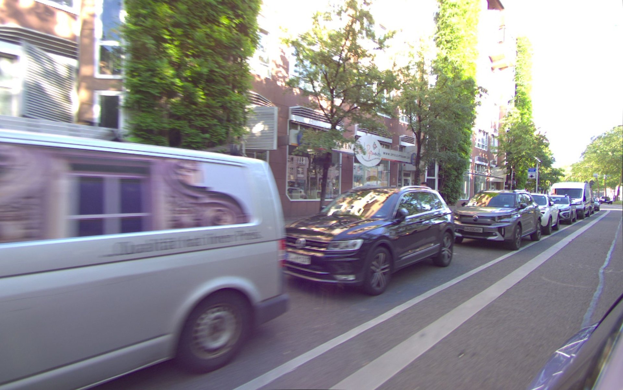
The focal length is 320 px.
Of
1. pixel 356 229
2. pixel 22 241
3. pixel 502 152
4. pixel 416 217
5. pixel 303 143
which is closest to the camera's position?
pixel 22 241

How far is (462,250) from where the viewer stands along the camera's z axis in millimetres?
8438

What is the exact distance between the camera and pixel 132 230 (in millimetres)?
2308

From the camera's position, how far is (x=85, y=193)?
2164 millimetres

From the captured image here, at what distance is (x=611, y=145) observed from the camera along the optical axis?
70345 millimetres

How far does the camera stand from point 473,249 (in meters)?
8.54

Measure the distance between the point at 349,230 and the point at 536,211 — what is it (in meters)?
8.70

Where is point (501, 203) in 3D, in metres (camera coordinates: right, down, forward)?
(5.72, 0.36, 9.48)

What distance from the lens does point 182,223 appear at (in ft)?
8.45

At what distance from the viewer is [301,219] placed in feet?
17.7

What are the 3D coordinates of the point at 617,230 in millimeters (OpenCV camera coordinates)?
(13112, 1581, 13617)

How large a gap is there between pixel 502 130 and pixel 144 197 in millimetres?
42285

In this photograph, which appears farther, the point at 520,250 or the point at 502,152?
the point at 502,152

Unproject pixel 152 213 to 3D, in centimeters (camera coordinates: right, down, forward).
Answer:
(-118, 16, 246)

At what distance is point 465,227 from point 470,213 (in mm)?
1037

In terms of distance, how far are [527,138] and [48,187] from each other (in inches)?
1410

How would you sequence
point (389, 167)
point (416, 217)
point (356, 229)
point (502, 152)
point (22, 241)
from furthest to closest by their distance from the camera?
point (502, 152) → point (389, 167) → point (416, 217) → point (356, 229) → point (22, 241)

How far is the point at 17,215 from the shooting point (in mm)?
1887

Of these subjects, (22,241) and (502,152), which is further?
(502,152)

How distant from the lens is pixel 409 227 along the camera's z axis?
546 cm

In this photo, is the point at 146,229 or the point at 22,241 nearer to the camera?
the point at 22,241

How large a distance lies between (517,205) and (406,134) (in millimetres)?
13624

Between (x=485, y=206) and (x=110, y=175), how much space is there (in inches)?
375
